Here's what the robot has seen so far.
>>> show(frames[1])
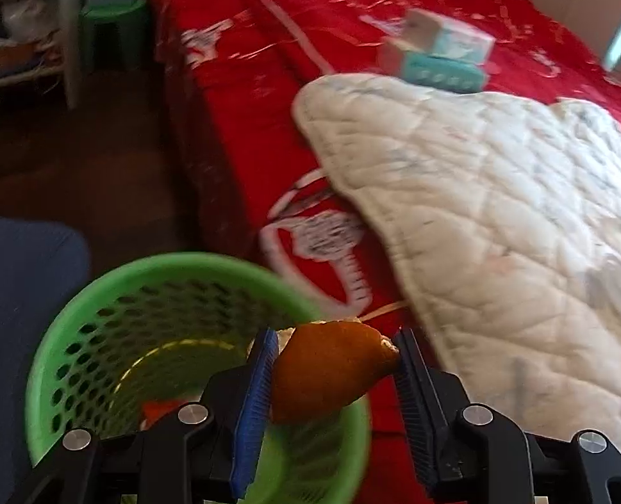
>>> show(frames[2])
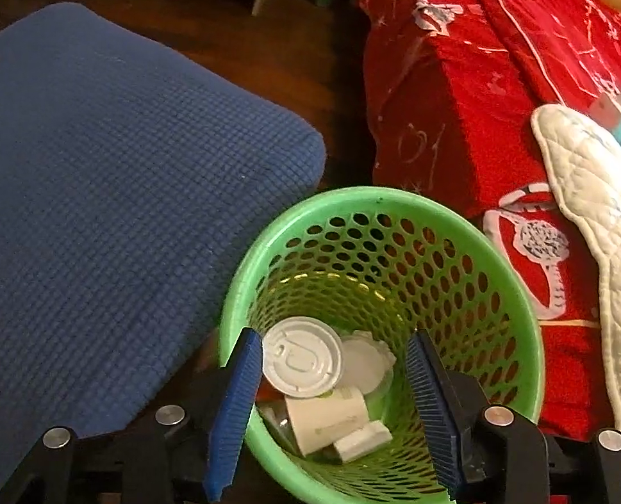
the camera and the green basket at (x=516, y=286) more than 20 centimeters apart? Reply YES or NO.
YES
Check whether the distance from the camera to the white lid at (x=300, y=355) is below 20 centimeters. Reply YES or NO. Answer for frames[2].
NO
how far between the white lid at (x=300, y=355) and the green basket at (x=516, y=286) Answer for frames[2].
Best guess: 23.7 centimeters.
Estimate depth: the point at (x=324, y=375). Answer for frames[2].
It's roughly 42.2 centimeters from the lens.
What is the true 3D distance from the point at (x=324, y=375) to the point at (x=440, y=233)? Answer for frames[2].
About 19.9 centimeters.
